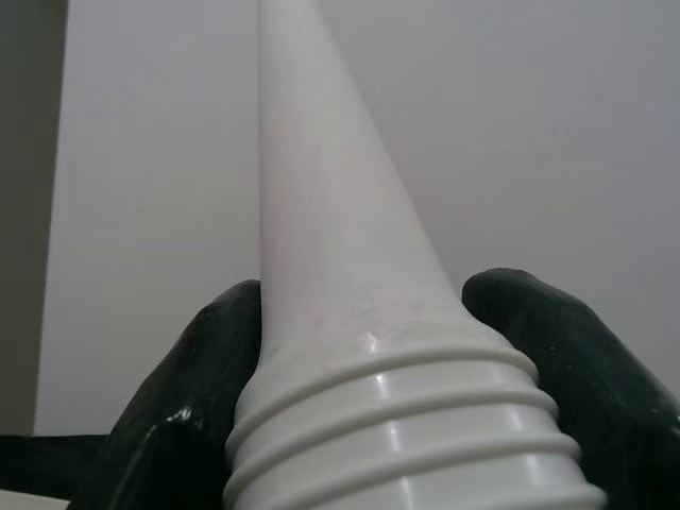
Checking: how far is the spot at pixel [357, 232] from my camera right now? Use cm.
7.1 centimetres

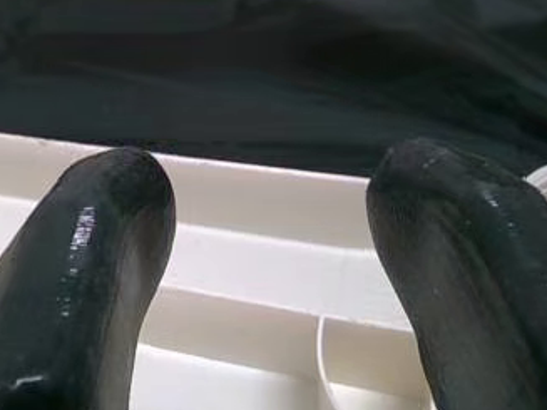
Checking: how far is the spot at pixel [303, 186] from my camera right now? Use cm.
22.3 centimetres

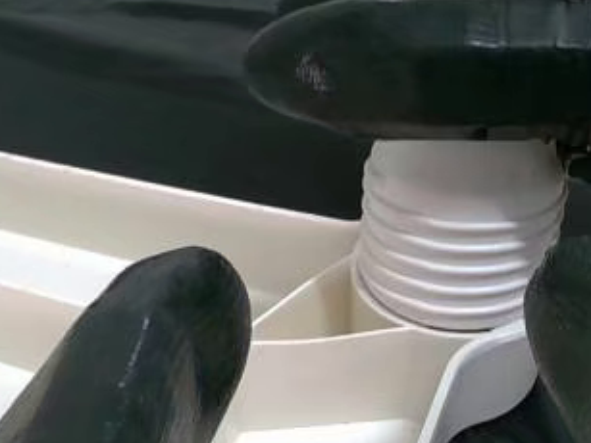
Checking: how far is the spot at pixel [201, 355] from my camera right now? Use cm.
8.1 centimetres

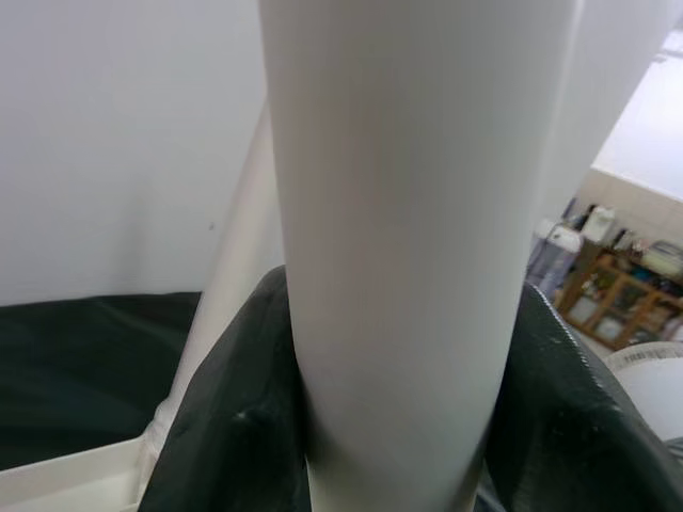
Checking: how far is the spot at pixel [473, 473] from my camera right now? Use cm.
6.6 centimetres

